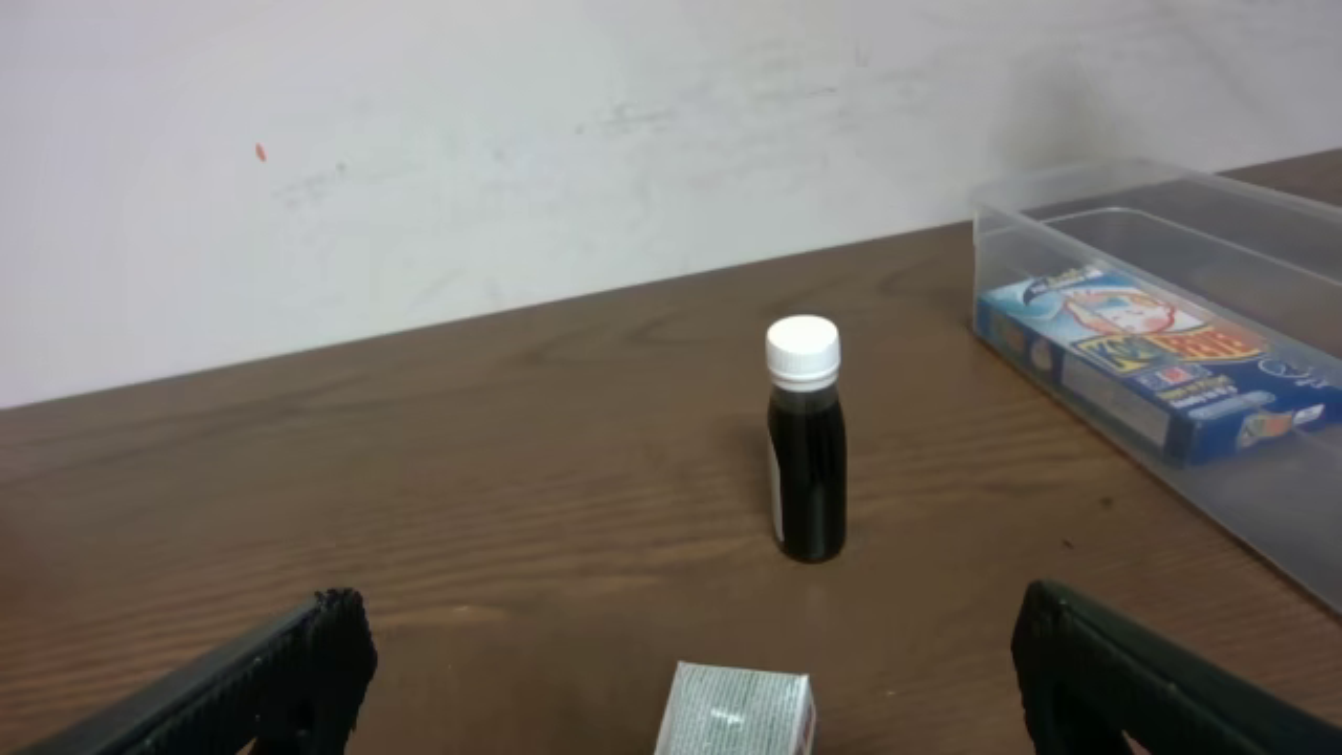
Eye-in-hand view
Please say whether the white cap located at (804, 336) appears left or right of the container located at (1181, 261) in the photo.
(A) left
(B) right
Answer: (A) left
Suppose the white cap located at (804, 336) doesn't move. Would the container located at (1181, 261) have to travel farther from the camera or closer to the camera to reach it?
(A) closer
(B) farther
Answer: (A) closer
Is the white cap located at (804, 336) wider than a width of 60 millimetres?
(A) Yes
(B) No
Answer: (B) No
